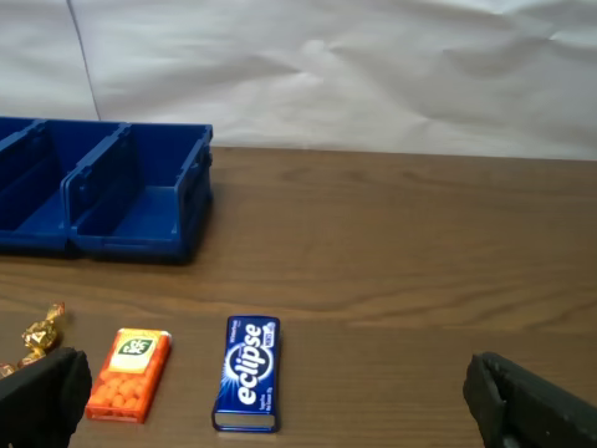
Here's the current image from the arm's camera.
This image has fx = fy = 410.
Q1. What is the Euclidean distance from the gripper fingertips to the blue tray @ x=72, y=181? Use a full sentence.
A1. The gap between the jaw tips and the blue tray @ x=72, y=181 is about 12.3in.

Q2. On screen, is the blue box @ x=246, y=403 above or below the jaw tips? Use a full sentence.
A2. In the photo, the blue box @ x=246, y=403 is below the jaw tips.

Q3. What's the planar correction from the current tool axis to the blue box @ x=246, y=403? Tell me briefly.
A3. Move 0.9in to the left and 5.3in down.

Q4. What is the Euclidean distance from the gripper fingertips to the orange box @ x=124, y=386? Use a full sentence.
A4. The gap between the jaw tips and the orange box @ x=124, y=386 is about 7.9in.

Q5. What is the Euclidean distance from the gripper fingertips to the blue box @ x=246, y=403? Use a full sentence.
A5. The gap between the jaw tips and the blue box @ x=246, y=403 is about 6.4in.

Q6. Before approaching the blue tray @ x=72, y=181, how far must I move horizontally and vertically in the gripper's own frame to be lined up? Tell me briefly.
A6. You'd move 7.2in to the left and 2.2in down.

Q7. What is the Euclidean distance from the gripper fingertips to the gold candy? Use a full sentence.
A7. The gap between the jaw tips and the gold candy is about 10.3in.

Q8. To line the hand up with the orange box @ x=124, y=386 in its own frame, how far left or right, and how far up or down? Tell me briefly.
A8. Move the gripper 4.0in to the left and 5.4in down.

